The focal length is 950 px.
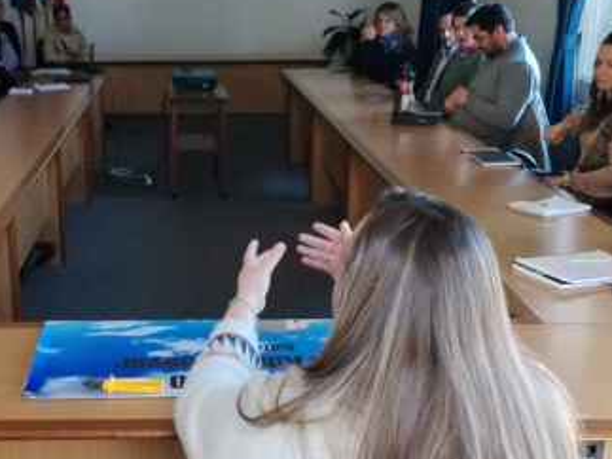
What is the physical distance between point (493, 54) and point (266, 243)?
55.7 inches

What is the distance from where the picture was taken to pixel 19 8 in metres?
8.74

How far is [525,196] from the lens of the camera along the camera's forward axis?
3251mm

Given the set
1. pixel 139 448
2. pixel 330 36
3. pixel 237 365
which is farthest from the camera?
pixel 330 36

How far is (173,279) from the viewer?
4335mm

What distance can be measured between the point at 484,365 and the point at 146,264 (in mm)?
3631

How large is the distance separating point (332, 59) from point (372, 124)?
4737 mm

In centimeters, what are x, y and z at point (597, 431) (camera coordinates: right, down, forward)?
(45, 32, 155)

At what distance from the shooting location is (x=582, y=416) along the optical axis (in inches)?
62.8

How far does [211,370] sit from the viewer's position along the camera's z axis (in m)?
1.30

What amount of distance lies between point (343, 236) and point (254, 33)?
320 inches

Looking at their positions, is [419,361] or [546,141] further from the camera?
[546,141]

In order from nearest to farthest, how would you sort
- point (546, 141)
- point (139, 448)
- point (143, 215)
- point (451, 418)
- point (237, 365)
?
point (451, 418) → point (237, 365) → point (139, 448) → point (546, 141) → point (143, 215)

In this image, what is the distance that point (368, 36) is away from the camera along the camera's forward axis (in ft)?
23.5

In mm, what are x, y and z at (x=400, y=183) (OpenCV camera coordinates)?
(325, -160, 3437)

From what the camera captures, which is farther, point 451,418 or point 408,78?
point 408,78

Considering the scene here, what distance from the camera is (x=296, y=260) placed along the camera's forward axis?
4646mm

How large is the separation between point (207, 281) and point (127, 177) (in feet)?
7.47

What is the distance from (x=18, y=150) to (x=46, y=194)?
56 centimetres

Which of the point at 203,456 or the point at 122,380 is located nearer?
the point at 203,456

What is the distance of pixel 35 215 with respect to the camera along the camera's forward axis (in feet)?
13.4

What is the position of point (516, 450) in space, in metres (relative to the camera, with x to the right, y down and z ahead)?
(0.22, 0.24, 1.05)

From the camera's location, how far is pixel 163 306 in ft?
13.0
